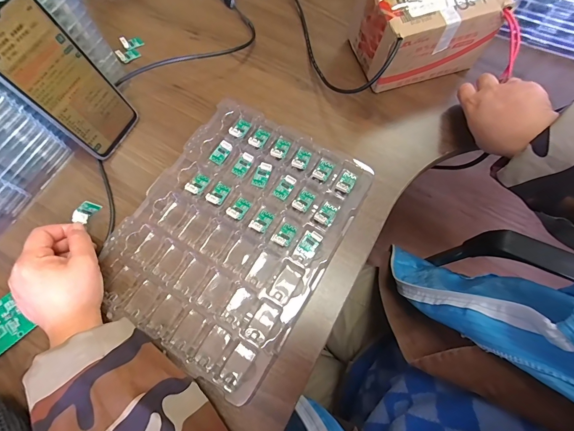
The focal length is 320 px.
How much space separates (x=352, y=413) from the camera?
1.245ft

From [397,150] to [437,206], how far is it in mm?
918

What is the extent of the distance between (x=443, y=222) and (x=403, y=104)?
0.85m

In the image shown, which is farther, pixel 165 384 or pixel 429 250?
pixel 429 250

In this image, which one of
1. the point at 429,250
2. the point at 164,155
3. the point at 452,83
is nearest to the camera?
the point at 164,155

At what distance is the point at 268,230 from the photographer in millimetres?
357

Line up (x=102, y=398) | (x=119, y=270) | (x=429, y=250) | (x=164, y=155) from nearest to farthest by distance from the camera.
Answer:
(x=102, y=398), (x=119, y=270), (x=164, y=155), (x=429, y=250)

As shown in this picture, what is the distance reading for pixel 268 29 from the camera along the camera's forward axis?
46.7cm

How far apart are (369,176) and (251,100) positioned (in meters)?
0.18

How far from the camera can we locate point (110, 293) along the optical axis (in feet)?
1.11

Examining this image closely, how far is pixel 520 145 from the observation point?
1.013ft

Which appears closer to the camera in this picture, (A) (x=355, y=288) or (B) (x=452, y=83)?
(B) (x=452, y=83)

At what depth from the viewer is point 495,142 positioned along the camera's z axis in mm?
339

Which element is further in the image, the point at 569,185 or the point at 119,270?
the point at 119,270

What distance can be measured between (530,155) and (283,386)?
31.4 cm

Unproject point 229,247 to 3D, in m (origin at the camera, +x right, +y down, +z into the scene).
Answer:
(-0.061, 0.034, 0.346)

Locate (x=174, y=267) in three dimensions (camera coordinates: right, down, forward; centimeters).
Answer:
(-12.3, 5.6, 35.5)

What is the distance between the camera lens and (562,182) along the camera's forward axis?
28.9cm

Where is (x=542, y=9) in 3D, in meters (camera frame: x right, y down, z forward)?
(0.328, -0.265, 0.417)

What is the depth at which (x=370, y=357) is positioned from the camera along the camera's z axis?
0.42 metres

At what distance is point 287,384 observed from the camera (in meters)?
0.31

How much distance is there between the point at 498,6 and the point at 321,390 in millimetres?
564

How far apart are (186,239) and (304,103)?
9.01 inches
